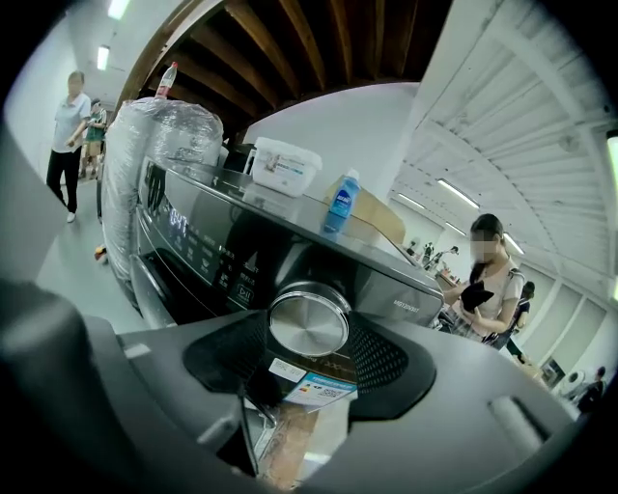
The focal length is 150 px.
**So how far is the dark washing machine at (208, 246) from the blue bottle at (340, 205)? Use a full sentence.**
The actual distance between the dark washing machine at (208, 246) and the blue bottle at (340, 205) is close to 0.283 m.

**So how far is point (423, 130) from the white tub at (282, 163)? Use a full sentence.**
The actual distance between point (423, 130) and the white tub at (282, 163) is close to 2.932 m.

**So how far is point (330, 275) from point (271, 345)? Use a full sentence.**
The actual distance between point (330, 275) and point (271, 345) is close to 0.102 m.

